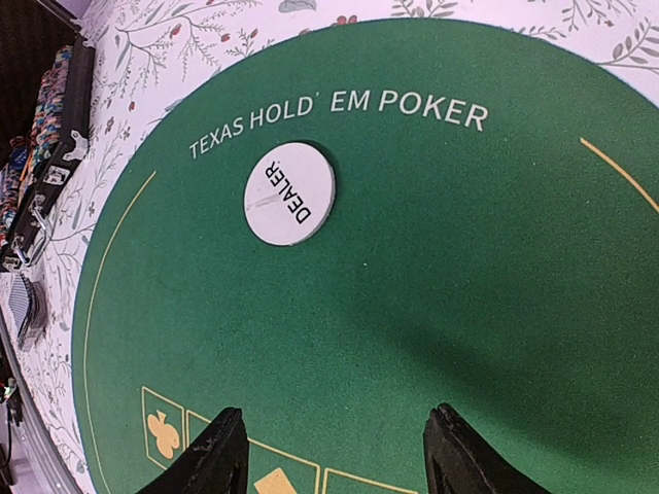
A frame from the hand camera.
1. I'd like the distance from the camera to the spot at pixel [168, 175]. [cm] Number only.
20.3
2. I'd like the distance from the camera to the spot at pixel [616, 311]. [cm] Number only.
9.2
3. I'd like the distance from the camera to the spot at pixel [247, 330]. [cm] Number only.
15.9
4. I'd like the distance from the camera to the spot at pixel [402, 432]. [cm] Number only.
12.1
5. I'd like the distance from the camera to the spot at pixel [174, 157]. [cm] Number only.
20.3
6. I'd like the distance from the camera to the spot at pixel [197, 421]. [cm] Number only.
16.9
